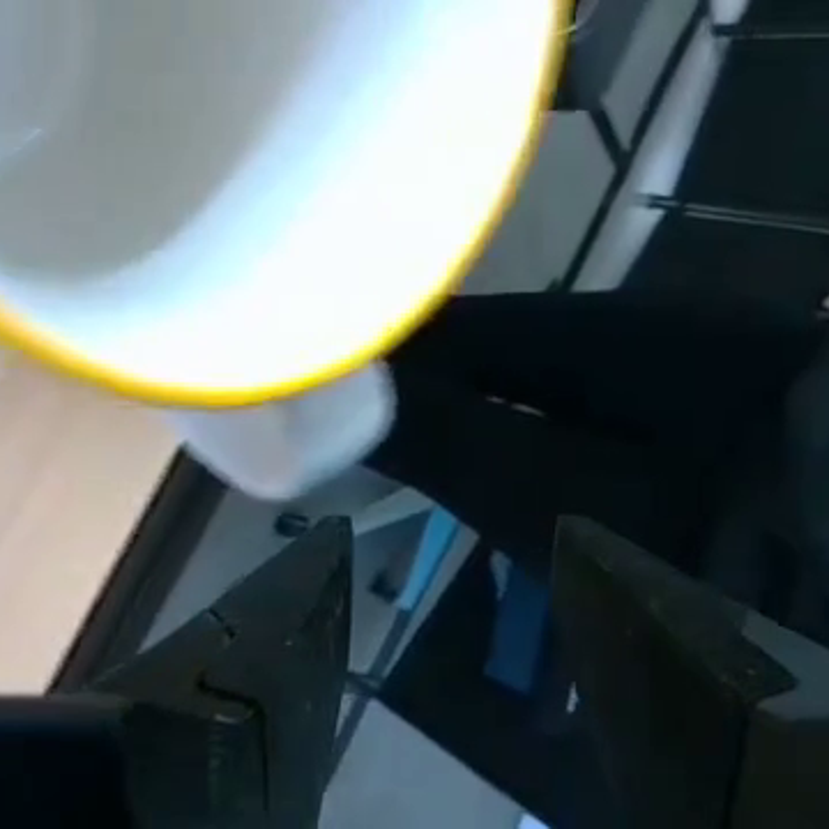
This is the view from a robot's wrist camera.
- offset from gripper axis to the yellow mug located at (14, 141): left 0.09 m, then up 0.06 m
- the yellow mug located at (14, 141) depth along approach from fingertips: 0.06 m
